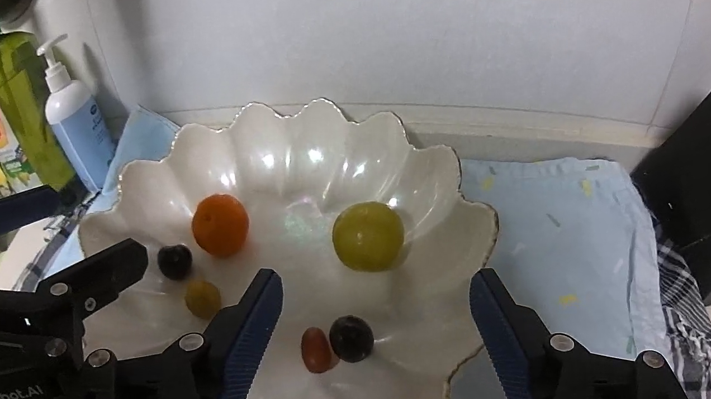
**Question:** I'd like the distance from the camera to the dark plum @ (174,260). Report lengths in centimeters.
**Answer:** From where the picture was taken, the dark plum @ (174,260) is about 21.8 centimeters away.

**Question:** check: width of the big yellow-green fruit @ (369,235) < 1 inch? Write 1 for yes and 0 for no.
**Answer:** 0

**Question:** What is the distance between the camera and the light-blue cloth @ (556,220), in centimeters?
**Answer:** The depth of the light-blue cloth @ (556,220) is 25.8 centimeters.

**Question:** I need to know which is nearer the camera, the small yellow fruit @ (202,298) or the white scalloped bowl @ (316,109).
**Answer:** In the depth comparison of the small yellow fruit @ (202,298) and the white scalloped bowl @ (316,109), the closer one is the small yellow fruit.

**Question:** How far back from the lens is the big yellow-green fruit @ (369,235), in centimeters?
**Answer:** The z-distance from the camera to the big yellow-green fruit @ (369,235) is 21.3 centimeters.

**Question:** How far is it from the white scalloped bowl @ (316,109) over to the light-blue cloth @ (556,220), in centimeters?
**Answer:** A straight line from the white scalloped bowl @ (316,109) to the light-blue cloth @ (556,220) would be 22.5 centimeters long.

